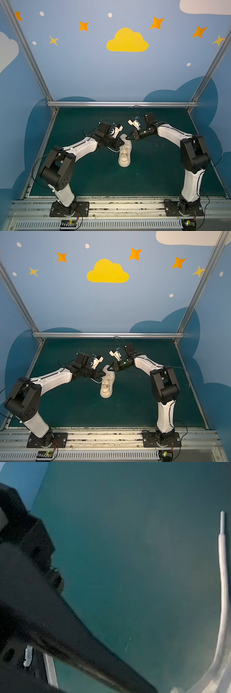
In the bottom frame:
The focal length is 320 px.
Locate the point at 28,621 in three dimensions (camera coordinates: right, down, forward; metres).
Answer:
(-0.029, 0.013, 0.122)

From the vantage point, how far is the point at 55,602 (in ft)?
0.406

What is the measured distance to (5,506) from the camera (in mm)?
157

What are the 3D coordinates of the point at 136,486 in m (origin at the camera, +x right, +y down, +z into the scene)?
(0.025, -0.093, 0.340)

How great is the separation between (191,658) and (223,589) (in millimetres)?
57

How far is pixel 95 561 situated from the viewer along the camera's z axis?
0.404 meters

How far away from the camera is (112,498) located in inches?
15.17

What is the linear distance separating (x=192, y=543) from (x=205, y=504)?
0.032m

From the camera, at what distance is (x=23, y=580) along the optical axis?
0.414 feet

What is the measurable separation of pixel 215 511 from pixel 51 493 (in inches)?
16.50

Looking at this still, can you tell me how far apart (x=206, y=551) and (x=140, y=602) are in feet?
0.307

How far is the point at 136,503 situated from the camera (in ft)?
1.110

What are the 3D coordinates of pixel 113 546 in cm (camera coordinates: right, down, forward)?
(0.2, -3.4, 37.0)

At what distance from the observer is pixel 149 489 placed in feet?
1.039

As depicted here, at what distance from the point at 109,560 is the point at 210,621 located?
170mm

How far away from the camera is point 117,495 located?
375 mm

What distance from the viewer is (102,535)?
39.6 cm
